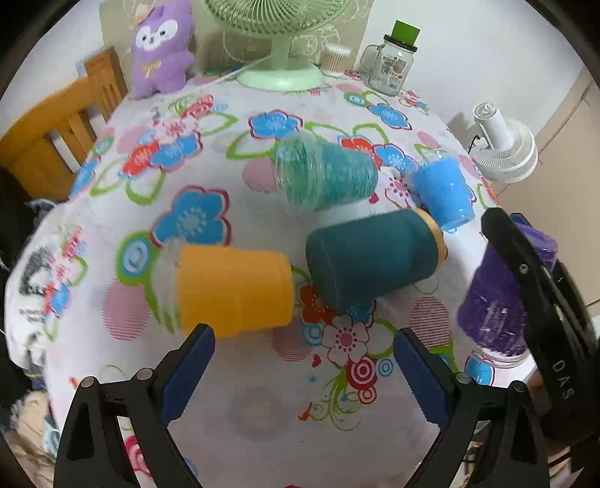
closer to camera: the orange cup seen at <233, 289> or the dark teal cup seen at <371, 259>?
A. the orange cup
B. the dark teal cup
A
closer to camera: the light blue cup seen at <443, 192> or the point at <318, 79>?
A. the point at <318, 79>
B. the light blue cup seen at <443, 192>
B
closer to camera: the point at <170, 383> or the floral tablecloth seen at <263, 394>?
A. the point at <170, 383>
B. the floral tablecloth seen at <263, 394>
A
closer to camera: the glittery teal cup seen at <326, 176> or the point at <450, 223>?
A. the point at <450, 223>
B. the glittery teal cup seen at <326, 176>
B
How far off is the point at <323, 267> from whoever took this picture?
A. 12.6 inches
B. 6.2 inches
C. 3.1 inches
B
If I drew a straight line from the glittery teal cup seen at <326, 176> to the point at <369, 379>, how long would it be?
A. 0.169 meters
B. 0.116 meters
A
